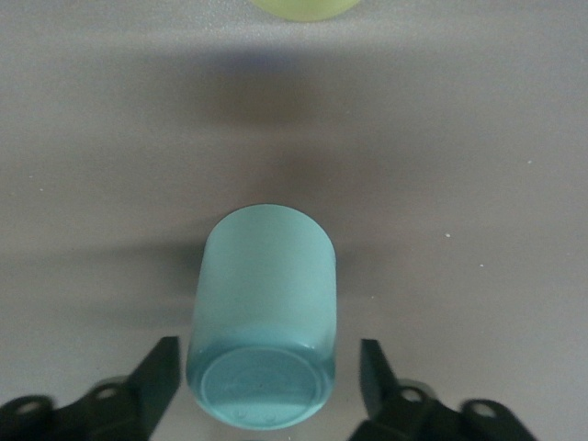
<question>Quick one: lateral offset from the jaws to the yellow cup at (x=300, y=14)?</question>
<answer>1.3 centimetres to the right</answer>
